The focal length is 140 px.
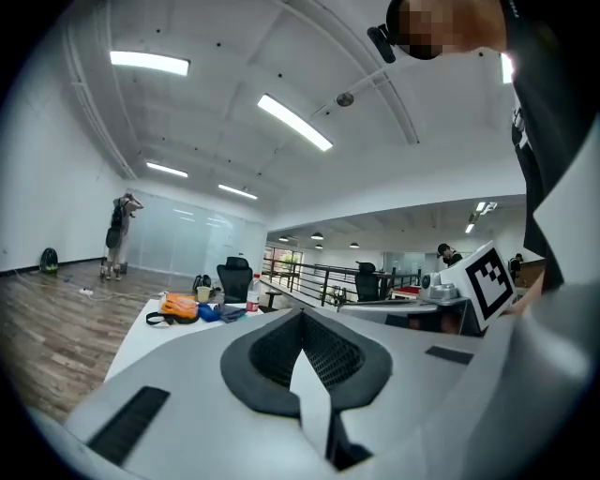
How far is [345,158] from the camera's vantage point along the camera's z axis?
3.255m

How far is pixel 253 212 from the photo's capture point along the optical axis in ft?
18.210

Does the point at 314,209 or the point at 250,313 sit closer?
the point at 250,313

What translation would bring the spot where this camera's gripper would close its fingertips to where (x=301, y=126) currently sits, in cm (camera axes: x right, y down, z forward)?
(-0.8, -161.8, 153.5)

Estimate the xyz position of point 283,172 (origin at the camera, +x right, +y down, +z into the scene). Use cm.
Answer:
(-57.5, -215.8, 431.5)

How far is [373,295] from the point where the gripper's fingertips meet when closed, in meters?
1.890

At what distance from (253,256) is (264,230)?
1186 mm

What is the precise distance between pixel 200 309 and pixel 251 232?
5152 mm

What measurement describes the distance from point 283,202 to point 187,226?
357.8 cm

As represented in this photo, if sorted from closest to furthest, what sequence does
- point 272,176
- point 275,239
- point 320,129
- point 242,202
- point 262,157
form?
point 320,129 → point 262,157 → point 272,176 → point 242,202 → point 275,239

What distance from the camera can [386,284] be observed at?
217.2 centimetres

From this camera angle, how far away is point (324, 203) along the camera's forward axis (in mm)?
3667

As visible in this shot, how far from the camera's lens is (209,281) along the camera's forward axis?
9.818 feet

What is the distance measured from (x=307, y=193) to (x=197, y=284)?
386.3cm

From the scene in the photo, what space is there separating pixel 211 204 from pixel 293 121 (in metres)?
4.333

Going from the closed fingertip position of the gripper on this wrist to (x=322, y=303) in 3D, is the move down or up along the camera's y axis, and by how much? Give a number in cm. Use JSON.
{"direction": "down", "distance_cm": 143.7}

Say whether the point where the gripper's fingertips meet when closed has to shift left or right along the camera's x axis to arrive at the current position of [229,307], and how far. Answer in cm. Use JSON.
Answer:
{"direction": "left", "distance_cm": 36.5}

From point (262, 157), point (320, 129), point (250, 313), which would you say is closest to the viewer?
point (250, 313)

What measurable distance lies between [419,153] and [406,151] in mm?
273

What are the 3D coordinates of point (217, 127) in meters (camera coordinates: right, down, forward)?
(-2.012, -2.699, 2.598)

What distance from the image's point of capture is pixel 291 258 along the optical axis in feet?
19.142

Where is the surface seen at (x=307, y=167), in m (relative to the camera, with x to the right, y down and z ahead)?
(0.193, -2.118, 3.882)

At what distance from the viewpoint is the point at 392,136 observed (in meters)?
2.185

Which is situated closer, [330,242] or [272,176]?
[272,176]

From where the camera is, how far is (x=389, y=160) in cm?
238.4

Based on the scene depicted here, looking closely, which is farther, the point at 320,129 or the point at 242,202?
the point at 242,202

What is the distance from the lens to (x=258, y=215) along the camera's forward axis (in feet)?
18.597
